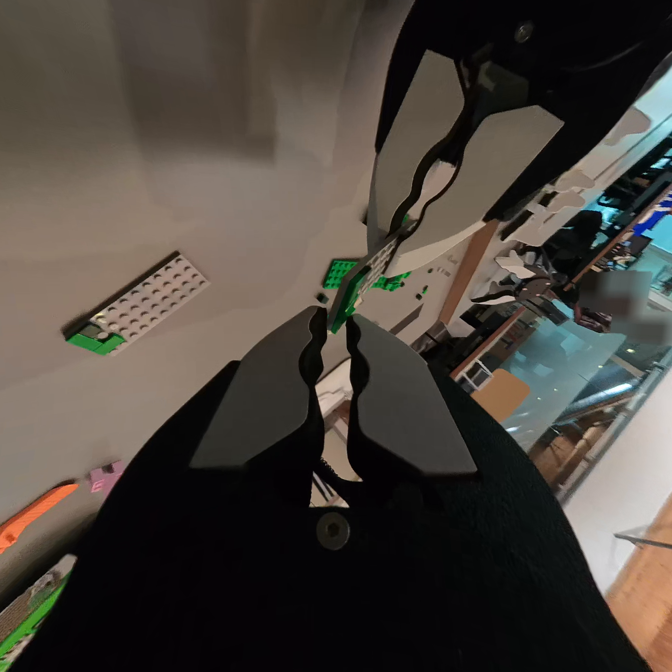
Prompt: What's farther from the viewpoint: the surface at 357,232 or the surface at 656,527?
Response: The surface at 656,527 sits farther back.

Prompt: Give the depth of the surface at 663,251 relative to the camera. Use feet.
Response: Maybe 15.4 feet.

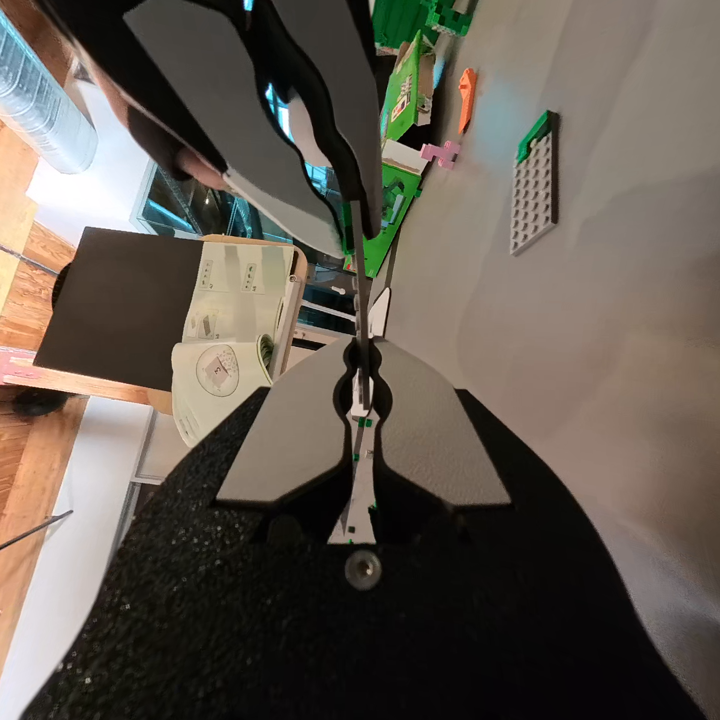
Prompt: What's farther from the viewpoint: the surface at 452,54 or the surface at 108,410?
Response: The surface at 108,410 sits farther back.

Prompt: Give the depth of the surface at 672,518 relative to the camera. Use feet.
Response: Maybe 0.3 feet.

